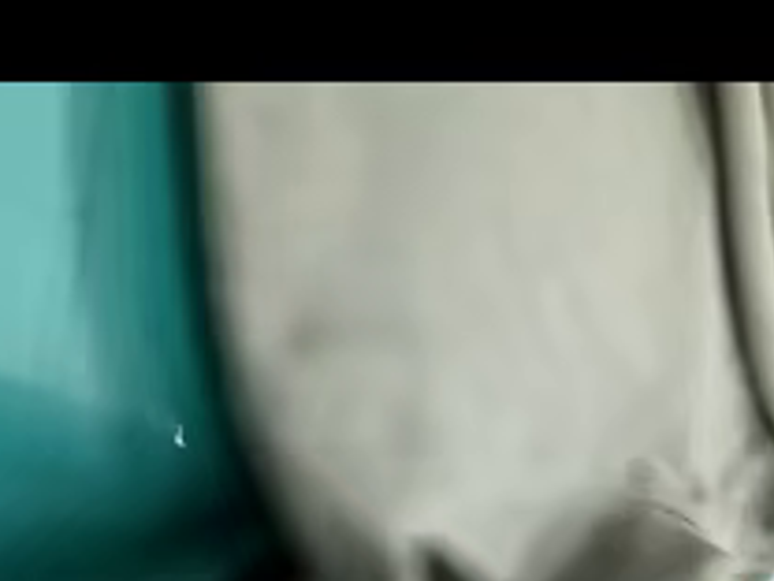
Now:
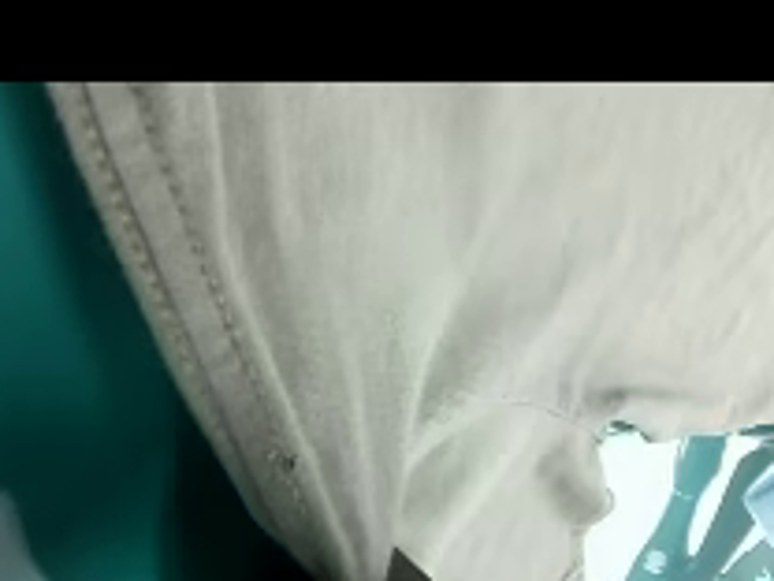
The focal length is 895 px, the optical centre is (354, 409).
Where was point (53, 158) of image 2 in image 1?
moved
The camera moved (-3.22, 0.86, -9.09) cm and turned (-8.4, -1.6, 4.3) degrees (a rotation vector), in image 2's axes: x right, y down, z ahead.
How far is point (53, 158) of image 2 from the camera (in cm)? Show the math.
Match in image 1: it moved, so can't triangulate
Depth by eye ≈ 14.8 cm
